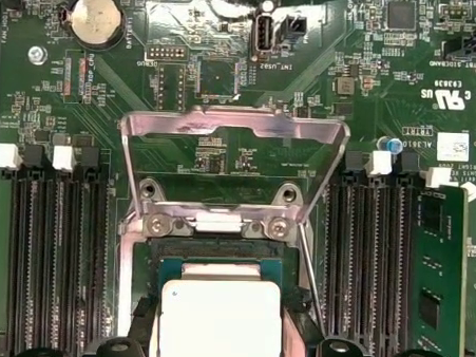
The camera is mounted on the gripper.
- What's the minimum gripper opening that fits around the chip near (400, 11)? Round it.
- 1 centimetre
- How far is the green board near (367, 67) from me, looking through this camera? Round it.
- 17 centimetres
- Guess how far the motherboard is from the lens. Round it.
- 17 centimetres
